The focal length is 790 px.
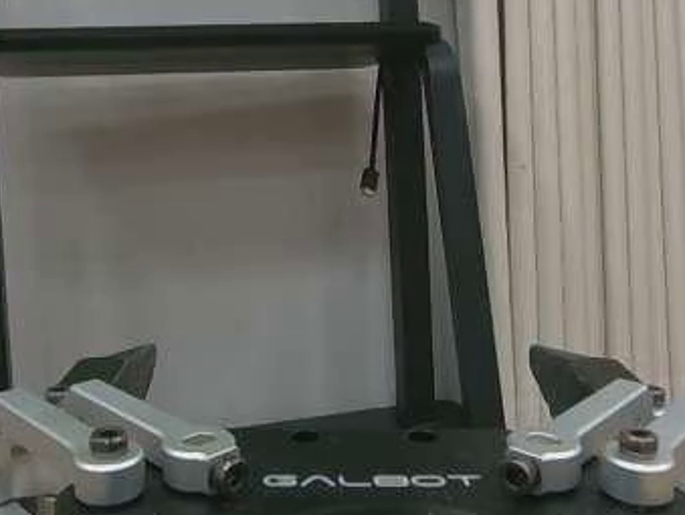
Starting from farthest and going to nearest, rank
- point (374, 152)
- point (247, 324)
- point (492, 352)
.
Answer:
point (247, 324) > point (374, 152) > point (492, 352)

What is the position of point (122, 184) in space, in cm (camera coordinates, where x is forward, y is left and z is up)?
(102.2, 29.0, 9.6)

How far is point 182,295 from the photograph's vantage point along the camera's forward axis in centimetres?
106.4

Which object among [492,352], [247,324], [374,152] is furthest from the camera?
[247,324]

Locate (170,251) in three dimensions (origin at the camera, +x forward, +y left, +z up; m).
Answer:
(1.051, 0.230, 0.009)

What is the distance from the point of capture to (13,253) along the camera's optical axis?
3.283 feet

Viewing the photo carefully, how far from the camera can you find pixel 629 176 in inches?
41.11

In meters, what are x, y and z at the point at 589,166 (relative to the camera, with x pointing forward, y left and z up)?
(1.029, -0.317, 0.119)

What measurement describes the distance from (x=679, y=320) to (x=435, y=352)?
32.8cm

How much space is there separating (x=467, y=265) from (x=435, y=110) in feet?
0.568

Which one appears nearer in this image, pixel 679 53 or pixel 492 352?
pixel 492 352

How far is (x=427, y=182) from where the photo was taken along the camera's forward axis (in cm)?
101.9

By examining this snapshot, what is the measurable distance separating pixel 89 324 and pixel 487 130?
0.574 metres

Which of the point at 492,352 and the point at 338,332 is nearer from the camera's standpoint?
the point at 492,352

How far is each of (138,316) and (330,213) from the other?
0.294m

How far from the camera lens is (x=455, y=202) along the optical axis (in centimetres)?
86.1

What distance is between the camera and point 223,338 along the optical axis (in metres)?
1.086

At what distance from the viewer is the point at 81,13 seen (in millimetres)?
980

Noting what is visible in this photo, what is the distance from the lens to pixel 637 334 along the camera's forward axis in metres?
1.074

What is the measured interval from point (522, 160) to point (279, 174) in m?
0.320

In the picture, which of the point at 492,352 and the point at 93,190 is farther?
the point at 93,190

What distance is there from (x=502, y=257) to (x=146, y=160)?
477 mm

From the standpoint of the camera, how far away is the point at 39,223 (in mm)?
1004
